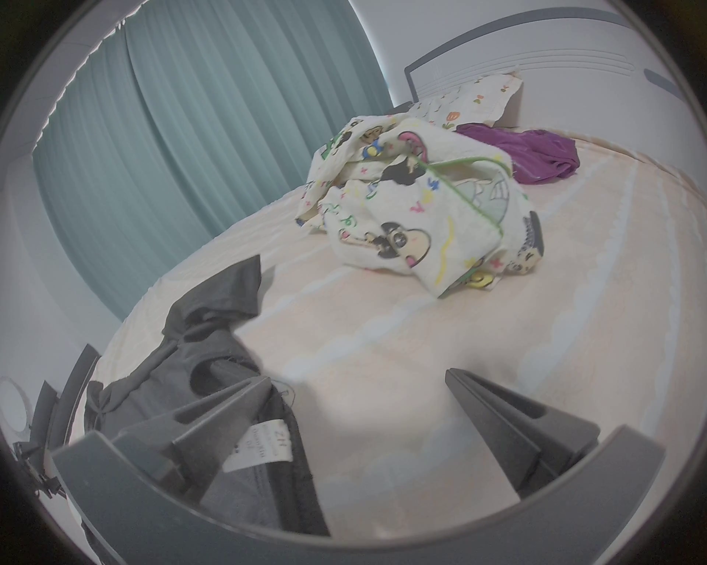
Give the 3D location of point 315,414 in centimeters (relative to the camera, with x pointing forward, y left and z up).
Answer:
(9.1, 2.0, -7.1)

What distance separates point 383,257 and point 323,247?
0.380 feet

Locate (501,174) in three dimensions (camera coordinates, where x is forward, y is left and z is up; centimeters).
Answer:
(9.8, -10.0, 7.3)

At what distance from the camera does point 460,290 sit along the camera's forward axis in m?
0.116

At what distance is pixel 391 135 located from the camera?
146 mm

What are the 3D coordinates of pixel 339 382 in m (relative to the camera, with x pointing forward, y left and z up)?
(0.101, 0.008, -0.056)

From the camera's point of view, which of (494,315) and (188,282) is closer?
(494,315)

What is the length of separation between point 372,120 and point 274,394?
29.3 centimetres

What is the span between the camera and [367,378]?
3.83 inches

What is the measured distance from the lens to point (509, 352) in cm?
7.6

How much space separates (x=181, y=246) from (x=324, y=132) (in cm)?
138.0

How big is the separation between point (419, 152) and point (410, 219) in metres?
0.060

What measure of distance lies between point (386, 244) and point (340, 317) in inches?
2.57

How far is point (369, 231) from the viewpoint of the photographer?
0.519ft

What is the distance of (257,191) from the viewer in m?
1.185

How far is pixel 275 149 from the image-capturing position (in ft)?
3.510

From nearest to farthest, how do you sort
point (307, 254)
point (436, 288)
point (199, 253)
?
point (436, 288), point (307, 254), point (199, 253)

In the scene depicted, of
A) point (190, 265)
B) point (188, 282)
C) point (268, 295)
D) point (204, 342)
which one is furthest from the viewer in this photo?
point (190, 265)

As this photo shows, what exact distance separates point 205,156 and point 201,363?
4.968ft

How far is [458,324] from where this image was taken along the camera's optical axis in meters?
0.100

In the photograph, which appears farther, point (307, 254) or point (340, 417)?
point (307, 254)

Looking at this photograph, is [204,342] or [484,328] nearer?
[484,328]

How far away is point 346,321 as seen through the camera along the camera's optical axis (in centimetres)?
13.3
